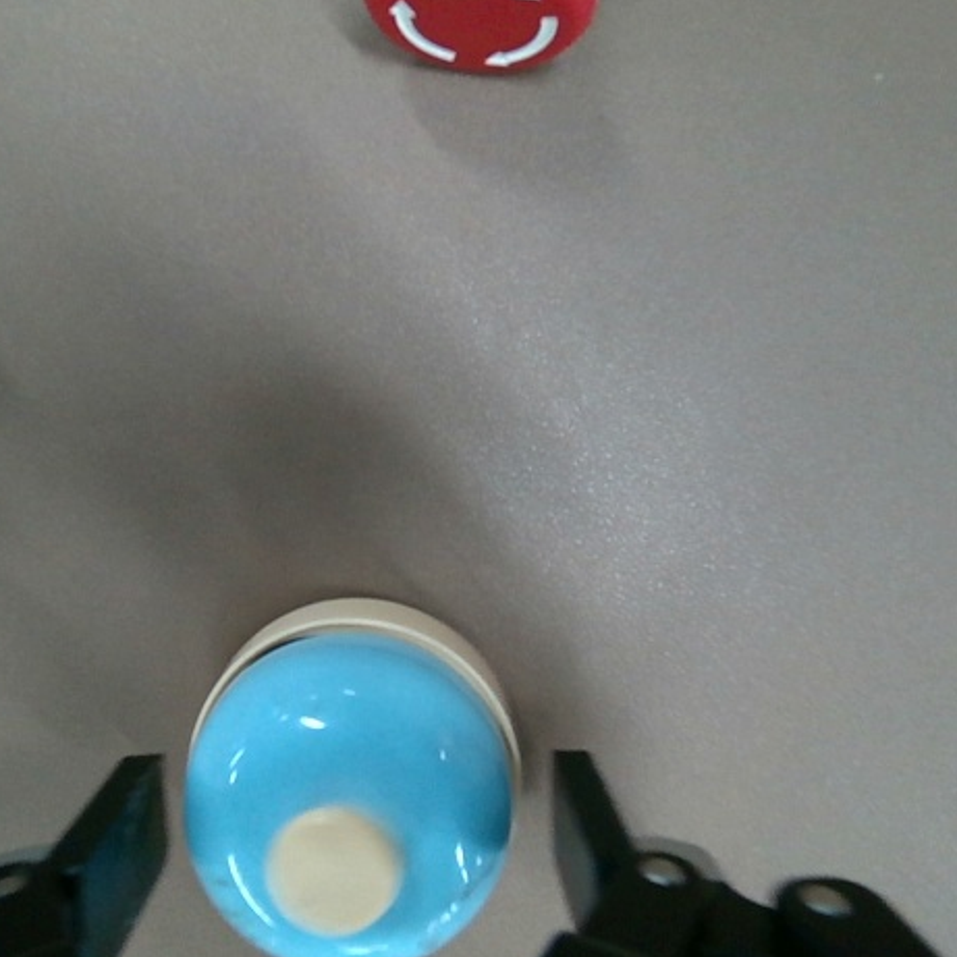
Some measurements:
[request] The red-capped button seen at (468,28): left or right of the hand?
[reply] Right.
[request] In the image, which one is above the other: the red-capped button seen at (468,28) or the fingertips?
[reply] The red-capped button seen at (468,28).
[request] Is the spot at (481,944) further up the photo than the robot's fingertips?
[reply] No.
